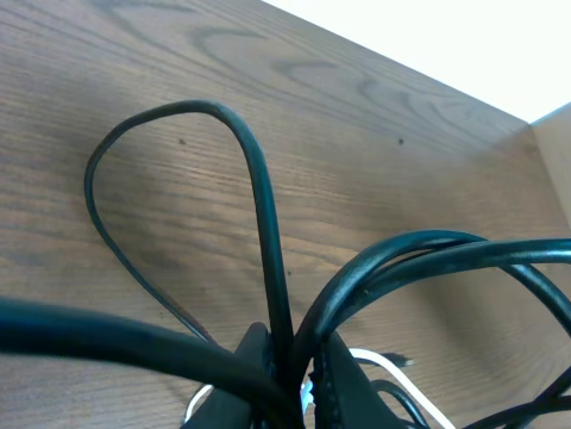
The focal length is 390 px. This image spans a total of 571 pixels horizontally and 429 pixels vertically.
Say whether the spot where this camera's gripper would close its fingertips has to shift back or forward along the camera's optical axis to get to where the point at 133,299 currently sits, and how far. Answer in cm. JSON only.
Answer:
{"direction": "forward", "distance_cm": 19.0}

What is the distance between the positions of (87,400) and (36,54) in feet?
0.872

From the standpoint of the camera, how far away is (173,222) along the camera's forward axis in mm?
324

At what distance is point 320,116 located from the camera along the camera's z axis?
0.480 metres

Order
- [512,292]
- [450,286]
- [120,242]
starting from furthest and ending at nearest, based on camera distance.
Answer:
[512,292] > [450,286] > [120,242]

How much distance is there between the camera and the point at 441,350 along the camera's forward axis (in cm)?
44.4

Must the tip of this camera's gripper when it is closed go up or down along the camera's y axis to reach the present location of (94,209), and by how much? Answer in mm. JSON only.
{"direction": "up", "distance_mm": 38}

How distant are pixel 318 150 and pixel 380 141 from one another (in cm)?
12.3

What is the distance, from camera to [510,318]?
0.550 metres

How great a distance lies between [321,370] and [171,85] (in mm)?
357

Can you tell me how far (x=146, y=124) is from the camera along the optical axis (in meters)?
0.343

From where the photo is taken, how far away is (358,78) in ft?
1.833

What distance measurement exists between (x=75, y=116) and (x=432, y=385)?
43.5 centimetres

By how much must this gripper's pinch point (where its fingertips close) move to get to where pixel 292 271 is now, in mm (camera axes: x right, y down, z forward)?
(5, 20, 275)

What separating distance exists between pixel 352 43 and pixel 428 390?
0.486m

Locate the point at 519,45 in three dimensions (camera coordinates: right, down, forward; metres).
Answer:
(0.405, -0.292, 0.651)

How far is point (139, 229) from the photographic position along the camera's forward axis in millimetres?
306

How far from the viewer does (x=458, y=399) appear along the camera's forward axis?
0.431 meters

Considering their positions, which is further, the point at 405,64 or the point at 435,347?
the point at 405,64

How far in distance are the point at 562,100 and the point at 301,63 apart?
0.678 meters

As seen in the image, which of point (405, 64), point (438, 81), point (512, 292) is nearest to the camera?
point (512, 292)

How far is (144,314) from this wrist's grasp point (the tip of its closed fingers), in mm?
222

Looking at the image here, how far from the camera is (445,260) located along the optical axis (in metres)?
0.086

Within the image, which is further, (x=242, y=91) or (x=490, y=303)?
(x=490, y=303)

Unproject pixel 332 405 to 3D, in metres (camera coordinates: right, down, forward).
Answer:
(0.007, 0.030, 0.060)

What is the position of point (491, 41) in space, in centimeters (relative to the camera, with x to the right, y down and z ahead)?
(34.5, -29.0, 63.1)
